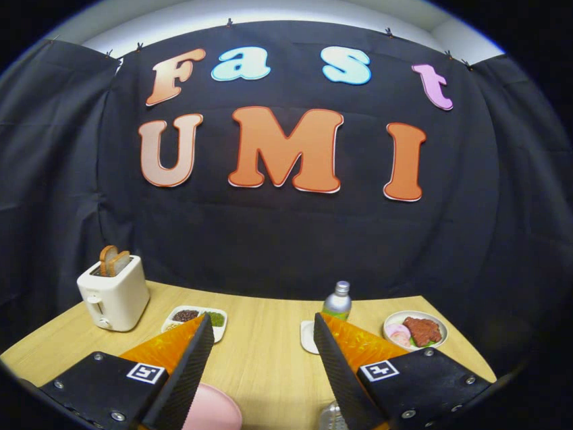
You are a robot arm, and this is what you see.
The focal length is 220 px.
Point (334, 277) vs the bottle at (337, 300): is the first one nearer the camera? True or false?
False
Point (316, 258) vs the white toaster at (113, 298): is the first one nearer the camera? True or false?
False
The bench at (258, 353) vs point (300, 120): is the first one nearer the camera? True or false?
True
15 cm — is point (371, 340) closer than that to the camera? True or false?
True
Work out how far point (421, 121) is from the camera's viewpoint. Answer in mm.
Approx. 609 mm
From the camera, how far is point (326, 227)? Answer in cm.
Approx. 72.1 cm
